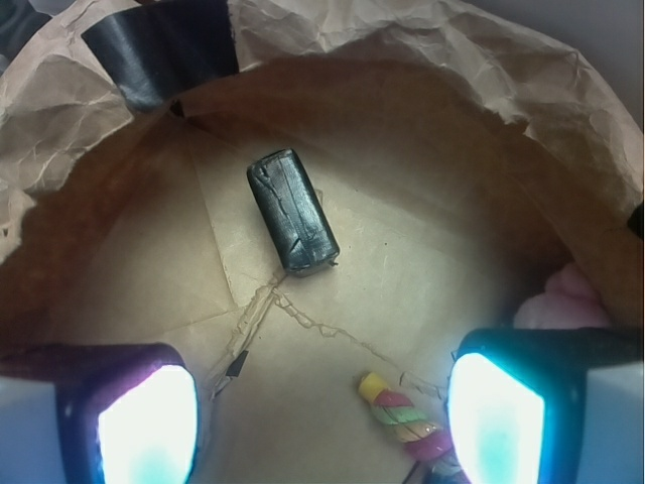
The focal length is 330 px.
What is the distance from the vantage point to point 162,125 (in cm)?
17.2

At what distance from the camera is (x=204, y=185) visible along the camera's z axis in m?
0.176

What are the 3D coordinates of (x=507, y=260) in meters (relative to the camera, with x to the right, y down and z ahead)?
(0.106, 0.007, 0.172)

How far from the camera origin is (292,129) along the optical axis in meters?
0.171

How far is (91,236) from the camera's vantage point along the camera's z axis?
0.160m

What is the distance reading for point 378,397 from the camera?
0.488 ft

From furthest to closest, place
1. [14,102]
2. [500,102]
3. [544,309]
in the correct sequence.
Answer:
1. [544,309]
2. [500,102]
3. [14,102]

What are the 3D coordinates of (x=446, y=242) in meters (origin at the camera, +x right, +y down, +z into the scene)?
(0.075, -0.002, 0.176)

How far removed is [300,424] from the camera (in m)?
0.160

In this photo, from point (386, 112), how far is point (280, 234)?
0.070m

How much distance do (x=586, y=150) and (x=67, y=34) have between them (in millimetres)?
136

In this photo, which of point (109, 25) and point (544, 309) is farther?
point (544, 309)

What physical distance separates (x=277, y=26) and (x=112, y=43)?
43 millimetres

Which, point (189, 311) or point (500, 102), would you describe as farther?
point (189, 311)

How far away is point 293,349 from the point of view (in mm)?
165

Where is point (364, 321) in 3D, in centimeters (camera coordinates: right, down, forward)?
(2.9, 3.8, 16.9)

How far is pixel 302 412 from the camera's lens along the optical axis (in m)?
0.161

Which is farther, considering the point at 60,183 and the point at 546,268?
the point at 546,268

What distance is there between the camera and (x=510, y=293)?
172 millimetres

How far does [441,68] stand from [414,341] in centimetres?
12.6

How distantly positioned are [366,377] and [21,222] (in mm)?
146

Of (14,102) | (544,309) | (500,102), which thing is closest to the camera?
(14,102)

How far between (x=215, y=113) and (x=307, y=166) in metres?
0.056
